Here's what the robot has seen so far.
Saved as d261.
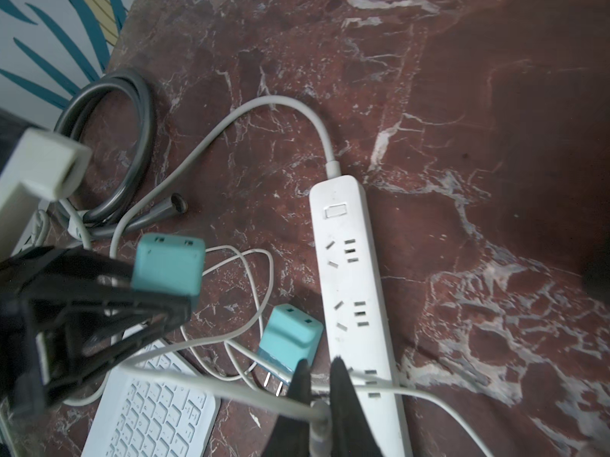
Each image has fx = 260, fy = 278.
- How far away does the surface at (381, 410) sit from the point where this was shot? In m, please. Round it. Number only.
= 0.16
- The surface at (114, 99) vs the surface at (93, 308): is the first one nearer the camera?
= no
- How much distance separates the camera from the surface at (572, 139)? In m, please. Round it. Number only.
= 0.16
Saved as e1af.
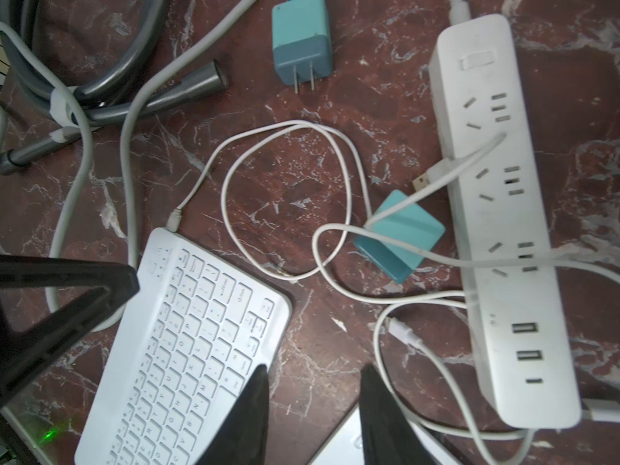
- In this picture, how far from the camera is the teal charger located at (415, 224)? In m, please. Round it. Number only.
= 0.16
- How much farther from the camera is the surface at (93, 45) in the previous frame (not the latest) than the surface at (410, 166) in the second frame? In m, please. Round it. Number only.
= 0.26
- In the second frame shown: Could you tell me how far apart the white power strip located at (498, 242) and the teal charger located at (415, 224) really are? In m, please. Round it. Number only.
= 0.05
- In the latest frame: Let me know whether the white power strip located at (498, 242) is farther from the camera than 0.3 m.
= no
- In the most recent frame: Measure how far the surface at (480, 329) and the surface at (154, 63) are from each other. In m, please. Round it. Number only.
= 0.34
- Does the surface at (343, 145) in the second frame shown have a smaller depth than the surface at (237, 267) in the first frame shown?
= yes
